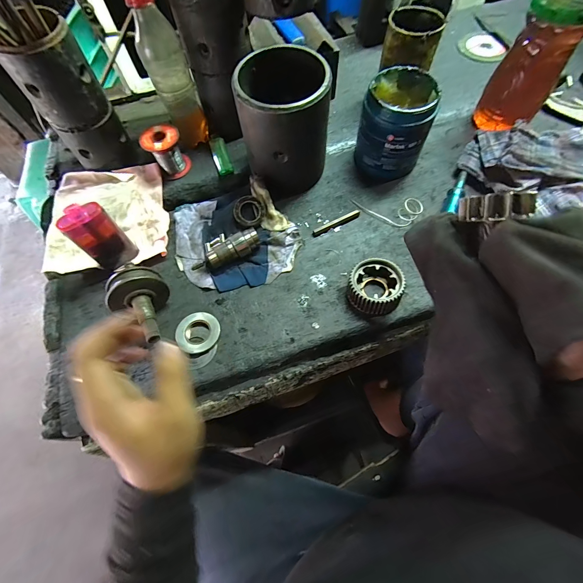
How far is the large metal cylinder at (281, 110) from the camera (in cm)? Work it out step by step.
Endpoints: (284, 43), (284, 196)
Physical size ≈ 19.8 cm
Size in the image = 196 - 43 = 153 px
Focal length ≈ 300 px
Distance = focal length * physical size / size in the image = 300 * 19.8 / 153 = 38.8 cm
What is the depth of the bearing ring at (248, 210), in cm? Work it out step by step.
Endpoints: (248, 195), (248, 228)
Physical size ≈ 4.3 cm
Size in the image = 228 - 195 = 33 px
Distance = focal length * physical size / size in the image = 300 * 4.3 / 33 = 39.1 cm
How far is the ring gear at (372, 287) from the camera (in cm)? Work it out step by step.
Endpoints: (347, 287), (405, 287)
Physical size ≈ 6.8 cm
Size in the image = 405 - 347 = 58 px
Distance = focal length * physical size / size in the image = 300 * 6.8 / 58 = 35.2 cm
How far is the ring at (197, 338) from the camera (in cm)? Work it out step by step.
Endpoints: (174, 333), (220, 333)
Physical size ≈ 5.4 cm
Size in the image = 220 - 174 = 46 px
Distance = focal length * physical size / size in the image = 300 * 5.4 / 46 = 35.2 cm
